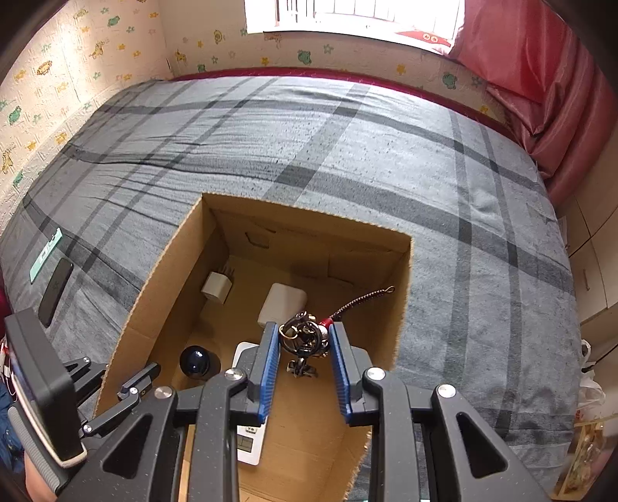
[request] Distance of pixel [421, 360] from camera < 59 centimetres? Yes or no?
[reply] yes
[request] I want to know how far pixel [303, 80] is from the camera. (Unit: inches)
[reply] It's about 25.0 inches away.
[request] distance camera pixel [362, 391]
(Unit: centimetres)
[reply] Maybe 7.5 centimetres.
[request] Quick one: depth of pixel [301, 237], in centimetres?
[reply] Looks like 23.8 centimetres.
